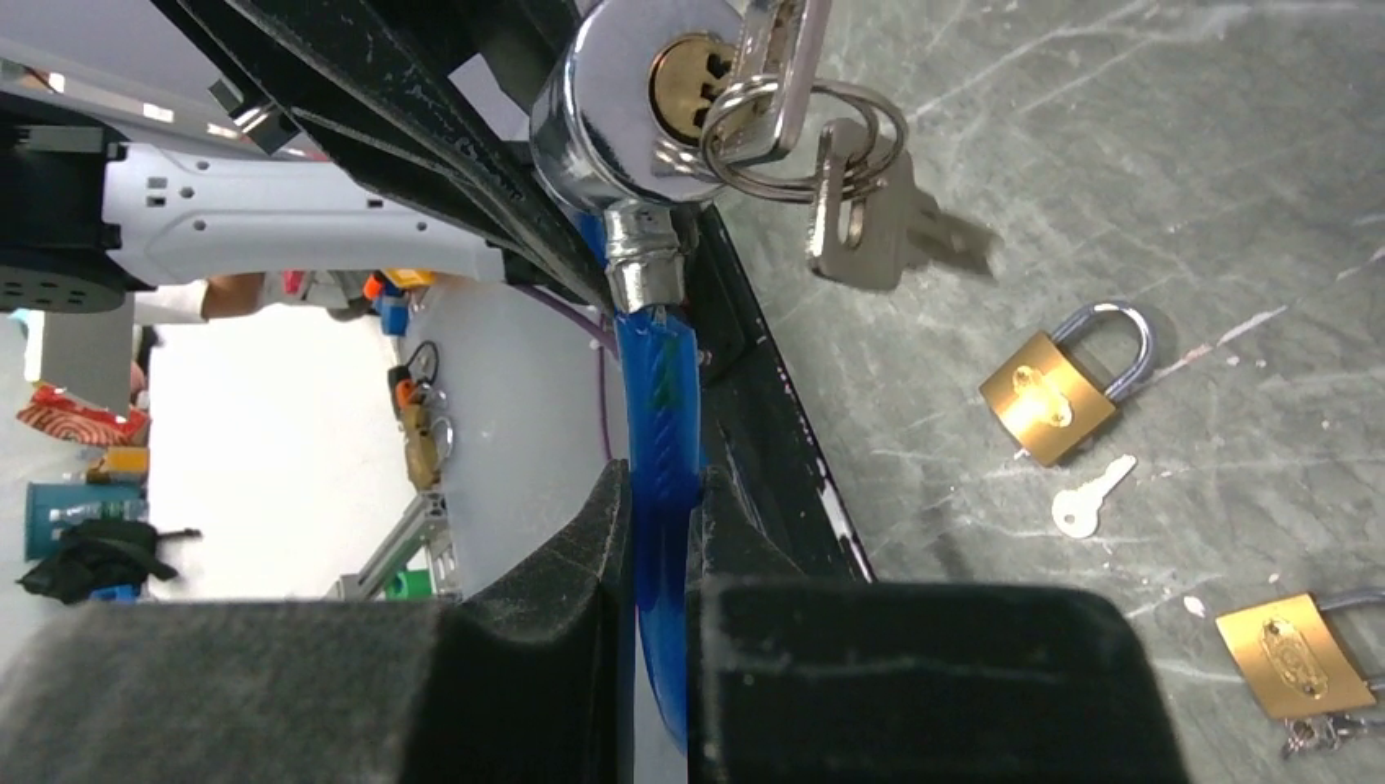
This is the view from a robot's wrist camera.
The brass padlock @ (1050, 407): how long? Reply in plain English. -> Maybe 2.8 in.
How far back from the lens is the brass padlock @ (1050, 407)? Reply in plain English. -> 12.1 in or so.
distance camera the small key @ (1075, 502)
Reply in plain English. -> I'd estimate 12.2 in.
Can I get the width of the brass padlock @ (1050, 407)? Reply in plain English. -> Somewhere near 1.8 in.
